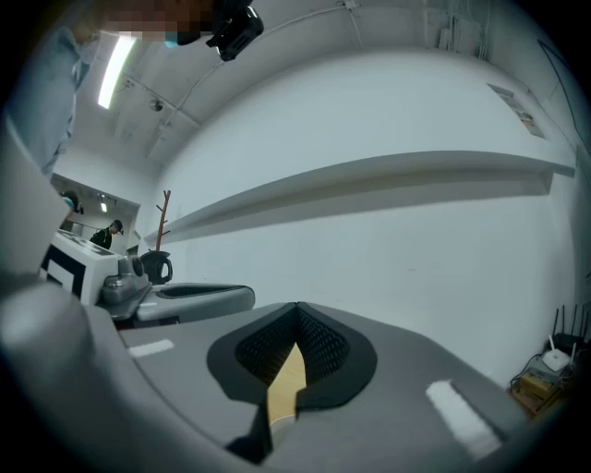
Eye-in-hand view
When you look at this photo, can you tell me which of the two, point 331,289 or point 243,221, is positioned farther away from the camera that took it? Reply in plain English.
Measured from the camera, the farther of point 331,289 and point 243,221 is point 243,221.
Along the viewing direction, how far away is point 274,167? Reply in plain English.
The camera sees point 274,167 at a depth of 58.9 cm.
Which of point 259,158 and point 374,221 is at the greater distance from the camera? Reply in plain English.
Between point 259,158 and point 374,221, the object deeper in the scene is point 259,158.
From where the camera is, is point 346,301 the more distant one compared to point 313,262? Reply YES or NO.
NO.
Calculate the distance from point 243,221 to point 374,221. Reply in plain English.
Measured point to point, point 243,221 and point 374,221 are 69.5 cm apart.
